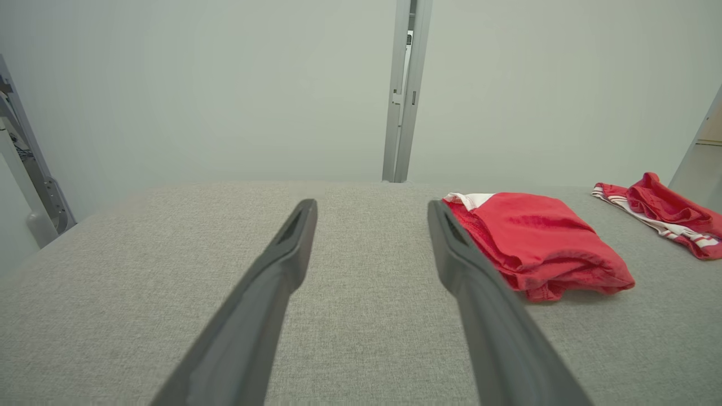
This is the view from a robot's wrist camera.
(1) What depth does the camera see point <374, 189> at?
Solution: 0.487 m
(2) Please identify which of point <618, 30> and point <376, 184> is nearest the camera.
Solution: point <376, 184>
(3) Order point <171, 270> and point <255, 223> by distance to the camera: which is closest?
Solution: point <171, 270>
